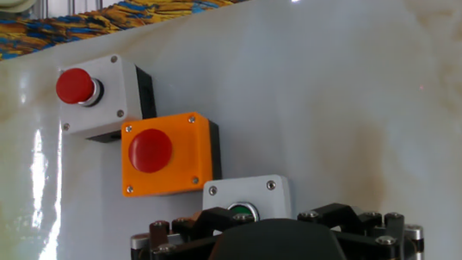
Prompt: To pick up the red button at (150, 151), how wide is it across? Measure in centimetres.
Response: 3.9 cm

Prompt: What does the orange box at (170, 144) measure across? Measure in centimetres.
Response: 9.7 cm

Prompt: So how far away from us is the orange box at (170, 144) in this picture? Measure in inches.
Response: 13.9 in

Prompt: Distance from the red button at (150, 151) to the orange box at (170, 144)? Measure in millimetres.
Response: 20 mm

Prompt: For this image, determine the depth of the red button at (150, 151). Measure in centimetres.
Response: 35.2 cm

